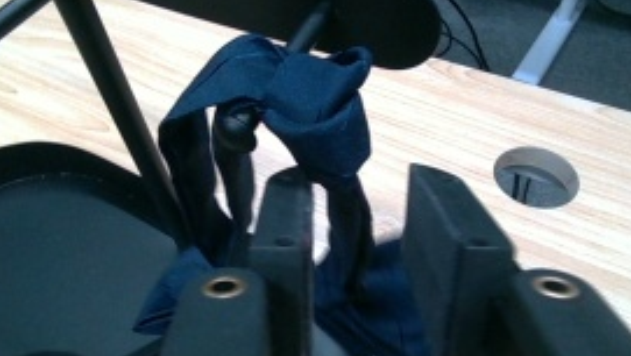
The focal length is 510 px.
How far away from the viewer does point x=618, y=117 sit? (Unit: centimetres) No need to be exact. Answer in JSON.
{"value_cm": 34}
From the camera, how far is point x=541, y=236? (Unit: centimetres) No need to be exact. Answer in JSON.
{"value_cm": 28}
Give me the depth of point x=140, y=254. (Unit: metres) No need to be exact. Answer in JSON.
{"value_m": 0.28}
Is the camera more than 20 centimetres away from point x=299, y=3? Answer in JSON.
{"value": false}
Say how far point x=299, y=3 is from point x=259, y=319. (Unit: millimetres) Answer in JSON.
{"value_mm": 76}
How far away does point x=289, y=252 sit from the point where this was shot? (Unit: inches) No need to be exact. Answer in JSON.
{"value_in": 3}
